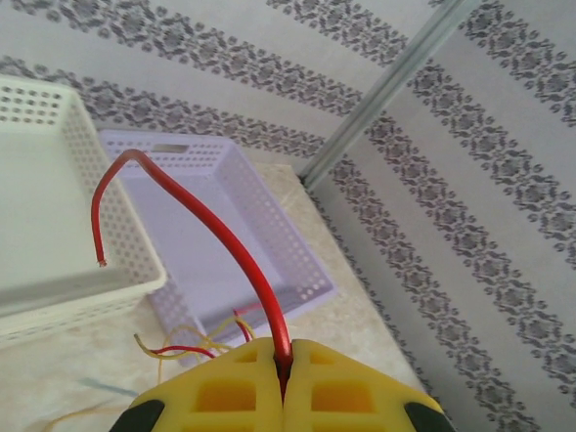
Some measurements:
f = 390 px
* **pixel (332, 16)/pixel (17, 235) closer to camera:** pixel (17, 235)
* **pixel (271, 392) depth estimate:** 6.6 centimetres
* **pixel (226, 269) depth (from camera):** 59.5 centimetres
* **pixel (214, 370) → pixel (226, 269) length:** 53.1 centimetres
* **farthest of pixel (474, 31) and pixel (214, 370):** pixel (474, 31)
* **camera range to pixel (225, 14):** 55.8 centimetres
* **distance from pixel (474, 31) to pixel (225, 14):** 46.1 centimetres
